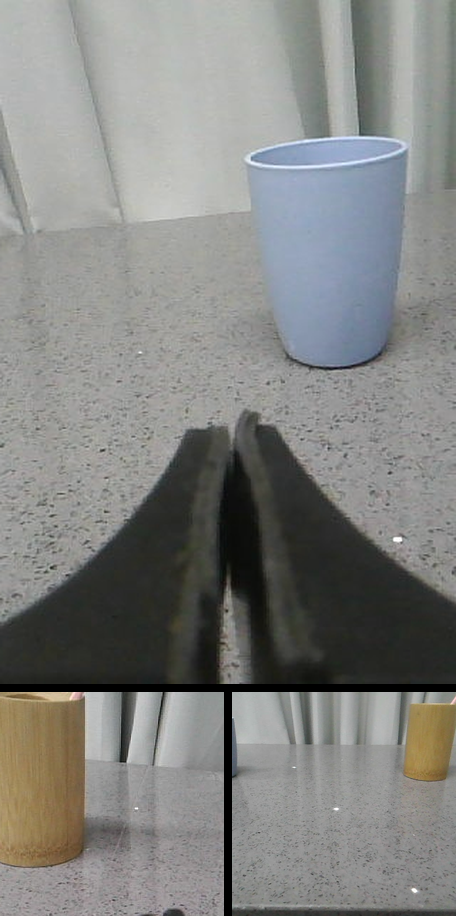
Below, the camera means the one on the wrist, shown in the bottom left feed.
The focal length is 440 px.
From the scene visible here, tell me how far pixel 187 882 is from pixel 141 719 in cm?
38.0

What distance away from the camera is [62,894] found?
317 millimetres

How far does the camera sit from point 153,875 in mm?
348

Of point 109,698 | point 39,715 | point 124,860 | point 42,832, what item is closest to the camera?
point 39,715

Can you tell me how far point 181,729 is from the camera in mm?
669

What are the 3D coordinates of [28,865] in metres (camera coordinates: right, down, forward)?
(-0.064, 0.047, 0.352)

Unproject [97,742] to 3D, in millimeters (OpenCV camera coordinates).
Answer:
(-21, -93, 692)

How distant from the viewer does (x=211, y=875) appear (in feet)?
1.154

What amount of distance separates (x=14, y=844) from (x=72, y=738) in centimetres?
9.2

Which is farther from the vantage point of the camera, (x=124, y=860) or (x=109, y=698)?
(x=109, y=698)

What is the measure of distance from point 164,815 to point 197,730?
0.801ft

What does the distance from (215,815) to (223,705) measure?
25.4cm

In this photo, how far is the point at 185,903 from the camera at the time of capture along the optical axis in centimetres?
31.1

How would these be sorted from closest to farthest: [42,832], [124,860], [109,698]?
[42,832]
[124,860]
[109,698]

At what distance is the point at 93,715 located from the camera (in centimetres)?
68.2

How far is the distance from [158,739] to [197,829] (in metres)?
0.272

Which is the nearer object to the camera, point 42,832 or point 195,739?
point 42,832

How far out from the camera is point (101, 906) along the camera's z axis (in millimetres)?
305

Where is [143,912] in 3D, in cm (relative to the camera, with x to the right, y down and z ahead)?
(2.1, 7.4, 29.9)

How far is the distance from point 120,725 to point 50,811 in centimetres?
37.9

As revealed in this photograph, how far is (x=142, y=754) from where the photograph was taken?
27.18 inches

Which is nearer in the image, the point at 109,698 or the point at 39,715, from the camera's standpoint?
the point at 39,715

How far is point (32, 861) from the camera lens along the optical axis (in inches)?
13.83
